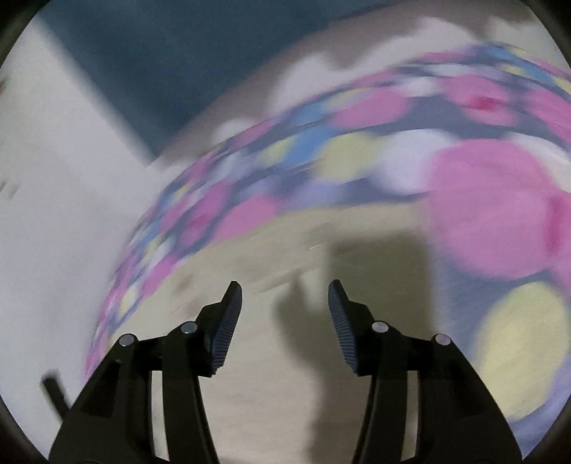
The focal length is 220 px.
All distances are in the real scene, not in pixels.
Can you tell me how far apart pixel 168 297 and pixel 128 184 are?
719mm

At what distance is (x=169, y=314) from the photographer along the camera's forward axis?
32.2 cm

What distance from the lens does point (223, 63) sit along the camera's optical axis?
36.6 cm

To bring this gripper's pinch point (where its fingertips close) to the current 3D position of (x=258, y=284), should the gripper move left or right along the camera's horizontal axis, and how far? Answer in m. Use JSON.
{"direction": "left", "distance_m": 0.033}

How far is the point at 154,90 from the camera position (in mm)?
398

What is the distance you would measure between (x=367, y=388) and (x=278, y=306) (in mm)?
120

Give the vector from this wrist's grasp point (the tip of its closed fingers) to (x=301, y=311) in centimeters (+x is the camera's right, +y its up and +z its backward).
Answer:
(1.4, -3.7, -6.4)

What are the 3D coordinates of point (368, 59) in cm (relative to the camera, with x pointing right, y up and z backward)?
(21.5, 44.3, -41.2)

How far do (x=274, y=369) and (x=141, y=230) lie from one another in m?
0.847

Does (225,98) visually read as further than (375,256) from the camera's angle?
Yes

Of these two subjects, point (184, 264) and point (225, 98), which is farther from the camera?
point (225, 98)

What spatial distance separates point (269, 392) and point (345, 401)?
7.0cm

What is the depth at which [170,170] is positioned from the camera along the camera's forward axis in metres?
0.729

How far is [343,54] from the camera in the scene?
0.413m

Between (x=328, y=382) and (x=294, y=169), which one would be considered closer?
(x=328, y=382)

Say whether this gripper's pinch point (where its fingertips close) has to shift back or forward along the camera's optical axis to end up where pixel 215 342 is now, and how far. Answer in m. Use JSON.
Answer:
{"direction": "back", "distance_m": 0.058}

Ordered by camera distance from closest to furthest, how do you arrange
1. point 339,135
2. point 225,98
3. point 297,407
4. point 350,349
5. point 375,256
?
1. point 350,349
2. point 297,407
3. point 375,256
4. point 339,135
5. point 225,98

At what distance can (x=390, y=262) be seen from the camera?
17.2cm

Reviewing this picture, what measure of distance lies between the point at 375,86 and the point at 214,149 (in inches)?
20.22

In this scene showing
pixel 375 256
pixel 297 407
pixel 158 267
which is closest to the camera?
pixel 297 407

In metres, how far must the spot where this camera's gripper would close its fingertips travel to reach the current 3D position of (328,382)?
0.085

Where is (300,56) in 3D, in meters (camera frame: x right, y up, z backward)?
(0.038, 0.446, -0.431)

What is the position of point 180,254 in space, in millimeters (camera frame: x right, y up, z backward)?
(-222, -49, -422)

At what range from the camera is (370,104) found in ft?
1.060

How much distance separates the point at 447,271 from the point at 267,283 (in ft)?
0.598

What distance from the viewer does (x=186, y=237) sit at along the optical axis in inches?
17.66

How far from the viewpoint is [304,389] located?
0.141 metres
